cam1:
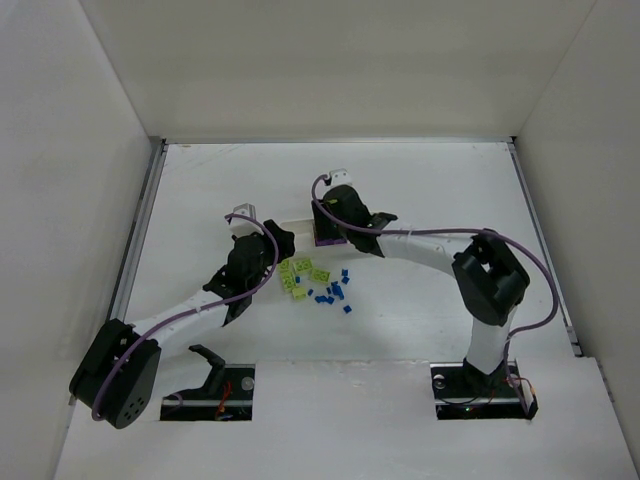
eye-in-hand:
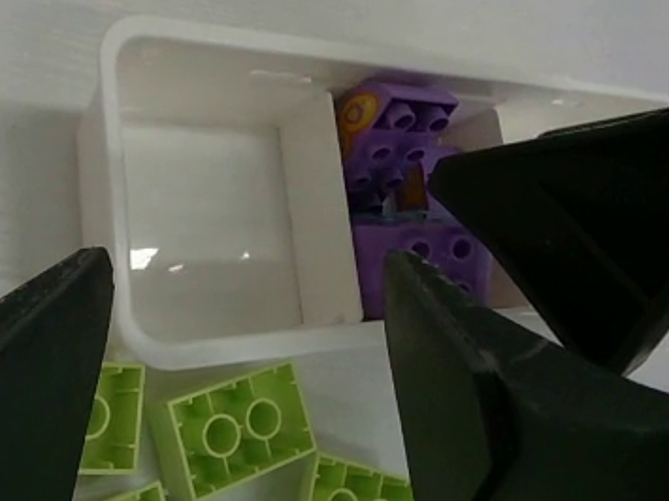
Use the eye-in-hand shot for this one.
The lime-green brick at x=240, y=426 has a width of 3.1 cm.
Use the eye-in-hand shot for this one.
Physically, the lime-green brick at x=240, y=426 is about 4.9 cm in length.
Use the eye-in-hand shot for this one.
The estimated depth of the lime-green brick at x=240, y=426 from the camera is 23.9 cm.
